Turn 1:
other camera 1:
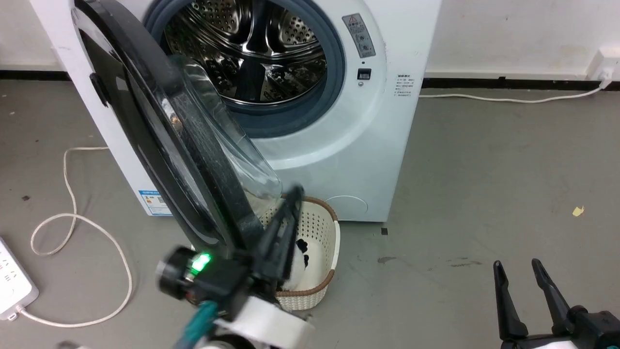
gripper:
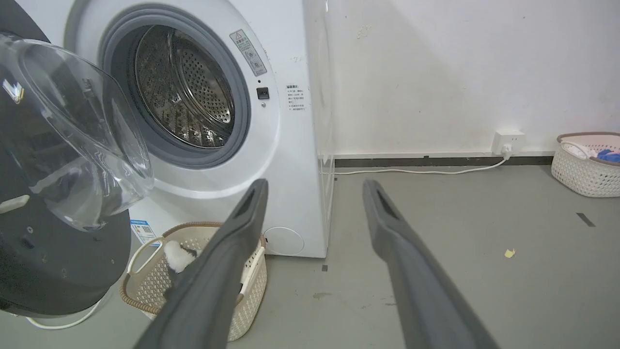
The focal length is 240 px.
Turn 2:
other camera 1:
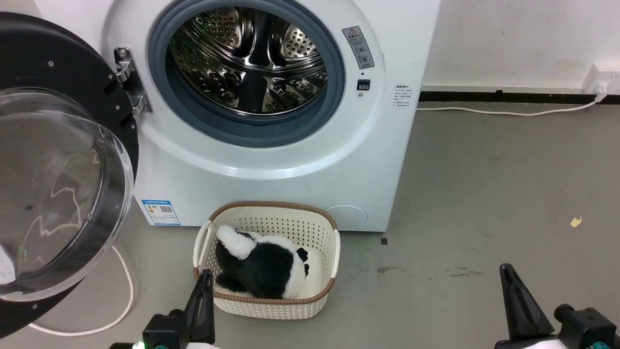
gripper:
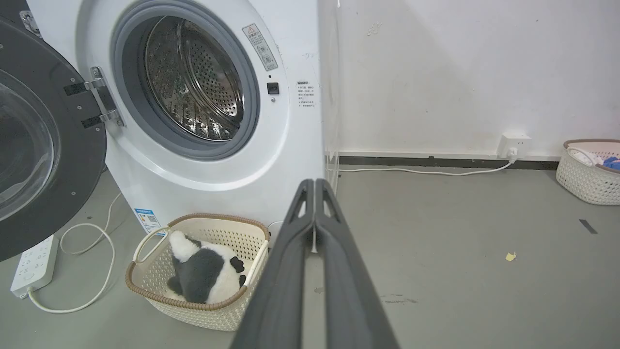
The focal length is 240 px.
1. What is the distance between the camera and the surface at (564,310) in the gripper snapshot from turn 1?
19.3 inches.
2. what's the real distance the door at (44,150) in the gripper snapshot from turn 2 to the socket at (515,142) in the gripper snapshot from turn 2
55.0 inches.
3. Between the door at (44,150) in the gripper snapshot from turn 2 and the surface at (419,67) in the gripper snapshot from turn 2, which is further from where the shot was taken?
The surface at (419,67) in the gripper snapshot from turn 2.
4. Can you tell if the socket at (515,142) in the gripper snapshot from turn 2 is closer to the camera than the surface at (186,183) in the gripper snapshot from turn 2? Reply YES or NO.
NO.
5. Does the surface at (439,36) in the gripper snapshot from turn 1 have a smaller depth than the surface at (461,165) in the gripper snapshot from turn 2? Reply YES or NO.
YES.
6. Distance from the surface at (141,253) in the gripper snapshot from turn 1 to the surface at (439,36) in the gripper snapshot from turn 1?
43.2 inches.
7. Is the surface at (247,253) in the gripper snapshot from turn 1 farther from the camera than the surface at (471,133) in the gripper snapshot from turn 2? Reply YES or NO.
NO.
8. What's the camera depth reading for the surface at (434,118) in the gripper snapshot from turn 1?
36.7 inches.
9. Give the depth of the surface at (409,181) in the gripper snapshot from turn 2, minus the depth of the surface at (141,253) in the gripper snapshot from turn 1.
15.8 inches.
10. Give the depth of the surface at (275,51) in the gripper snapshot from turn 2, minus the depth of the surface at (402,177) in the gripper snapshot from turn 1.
-22.6 inches.
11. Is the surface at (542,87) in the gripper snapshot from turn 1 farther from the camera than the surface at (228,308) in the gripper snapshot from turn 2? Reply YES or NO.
YES.
